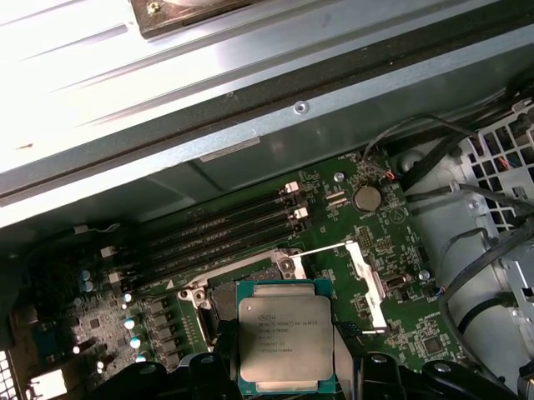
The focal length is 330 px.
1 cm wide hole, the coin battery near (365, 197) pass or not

no

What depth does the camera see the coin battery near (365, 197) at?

approx. 25.7 cm

